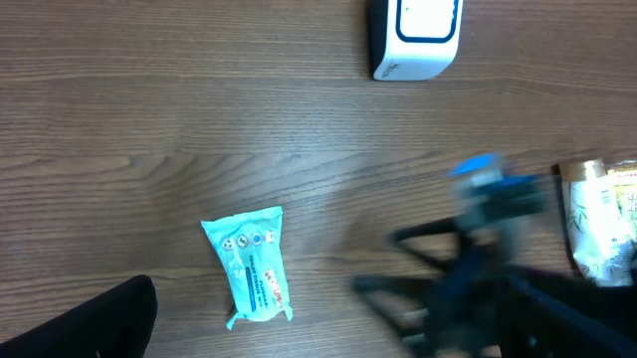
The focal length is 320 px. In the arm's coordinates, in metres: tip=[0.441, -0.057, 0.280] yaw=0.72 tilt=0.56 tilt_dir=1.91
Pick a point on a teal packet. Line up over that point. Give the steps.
Teal packet: pixel (244, 234)
Where the gripper would land: (263, 224)
Gap right in the picture ≈ -0.021 m
Gap up in the picture ≈ -0.011 m
Picture right, in the arm's axes = (cos(yaw), sin(yaw)) = (cos(0.72), sin(0.72)) = (0.752, 0.659)
Picture up, in the arm's axes = (-sin(yaw), cos(yaw)) = (-0.659, 0.752)
Move = gap right · picture right + gap up · picture up = -0.021 · (0.752, 0.659) + (-0.011) · (-0.659, 0.752) = (-0.009, -0.022) m
New position = tip + move = (0.441, -0.057) + (-0.009, -0.022) = (0.432, -0.079) m
Length of the move = √((-0.009)² + (-0.022)²) = 0.024 m
Already lined up (within 0.02 m)? 0.024 ≥ 0.02, so no
